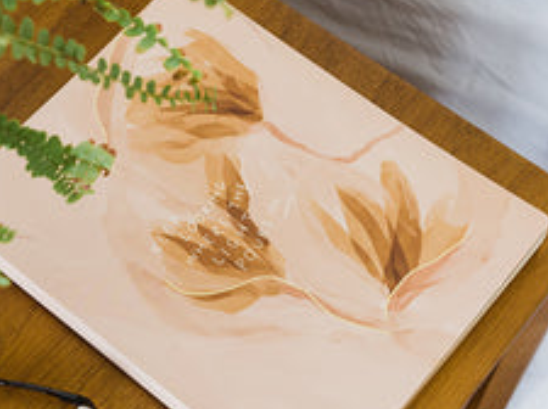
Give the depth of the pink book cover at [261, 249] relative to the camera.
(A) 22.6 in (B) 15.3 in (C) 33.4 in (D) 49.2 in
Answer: C
